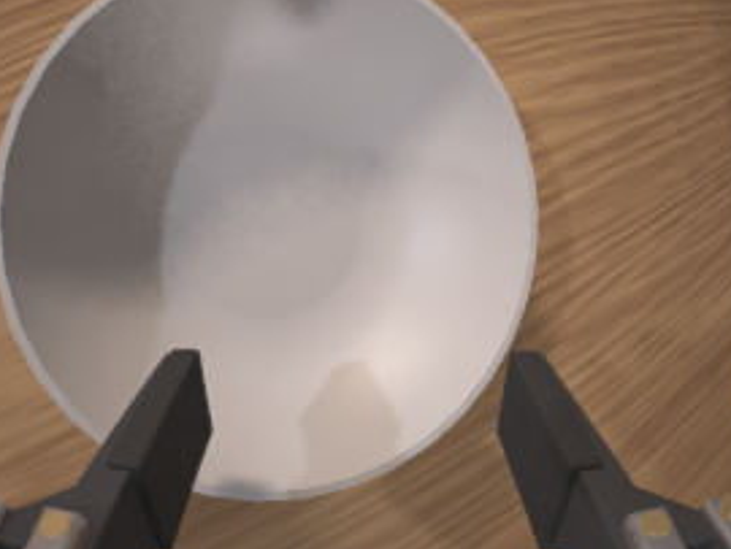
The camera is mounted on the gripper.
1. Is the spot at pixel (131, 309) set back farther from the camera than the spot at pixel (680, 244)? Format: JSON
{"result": false}
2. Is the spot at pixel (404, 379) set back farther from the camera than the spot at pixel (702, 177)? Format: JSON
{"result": false}
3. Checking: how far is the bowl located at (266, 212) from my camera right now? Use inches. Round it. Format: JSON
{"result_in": 6}
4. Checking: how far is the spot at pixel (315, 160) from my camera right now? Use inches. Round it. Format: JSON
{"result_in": 7}
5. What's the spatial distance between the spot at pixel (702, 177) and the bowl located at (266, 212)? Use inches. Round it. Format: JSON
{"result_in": 10}
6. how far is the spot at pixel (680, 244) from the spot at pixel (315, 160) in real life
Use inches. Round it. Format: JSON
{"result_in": 8}
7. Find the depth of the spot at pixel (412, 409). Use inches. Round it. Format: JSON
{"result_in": 6}
